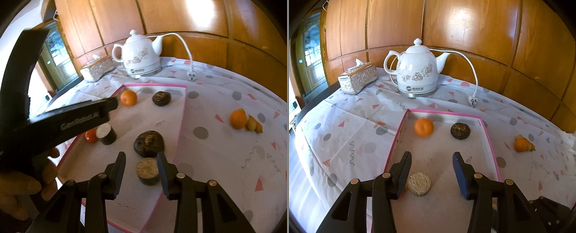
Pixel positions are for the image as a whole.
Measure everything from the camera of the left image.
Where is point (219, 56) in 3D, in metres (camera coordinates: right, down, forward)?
(0.301, -0.260, 0.280)

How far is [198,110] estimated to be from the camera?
8.53 inches

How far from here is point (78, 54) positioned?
89.3 cm

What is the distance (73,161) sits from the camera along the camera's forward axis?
191 millimetres

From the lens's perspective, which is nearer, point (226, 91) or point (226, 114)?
point (226, 114)

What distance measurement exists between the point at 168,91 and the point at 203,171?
0.206 meters

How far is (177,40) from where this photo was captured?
0.344m

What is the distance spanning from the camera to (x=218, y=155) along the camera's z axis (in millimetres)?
143

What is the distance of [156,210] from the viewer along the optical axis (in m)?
0.114

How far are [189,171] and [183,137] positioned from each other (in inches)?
2.38

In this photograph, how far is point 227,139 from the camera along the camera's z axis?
0.512 feet

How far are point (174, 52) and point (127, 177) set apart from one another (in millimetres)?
498

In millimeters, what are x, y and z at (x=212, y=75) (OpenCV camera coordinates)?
(263, -185, 315)

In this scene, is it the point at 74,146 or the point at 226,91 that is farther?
the point at 226,91

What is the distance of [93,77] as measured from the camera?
19.80 inches

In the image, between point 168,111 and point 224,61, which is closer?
point 168,111

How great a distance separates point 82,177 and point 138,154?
11.4cm
